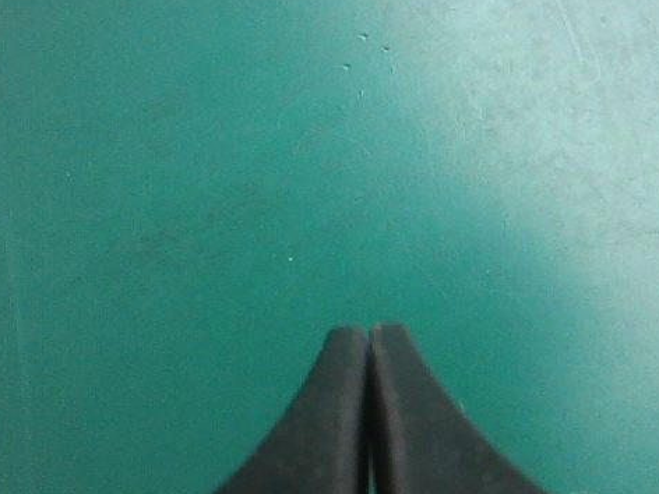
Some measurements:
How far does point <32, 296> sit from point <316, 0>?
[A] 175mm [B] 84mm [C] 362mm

A

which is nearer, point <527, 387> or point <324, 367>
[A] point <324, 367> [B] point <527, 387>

A

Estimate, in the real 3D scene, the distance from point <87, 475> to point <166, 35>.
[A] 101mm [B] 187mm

B

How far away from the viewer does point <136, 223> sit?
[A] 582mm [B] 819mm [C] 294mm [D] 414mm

C

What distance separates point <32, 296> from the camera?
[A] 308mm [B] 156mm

A

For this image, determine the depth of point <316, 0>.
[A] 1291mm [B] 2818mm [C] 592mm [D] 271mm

D

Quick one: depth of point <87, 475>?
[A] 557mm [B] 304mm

B

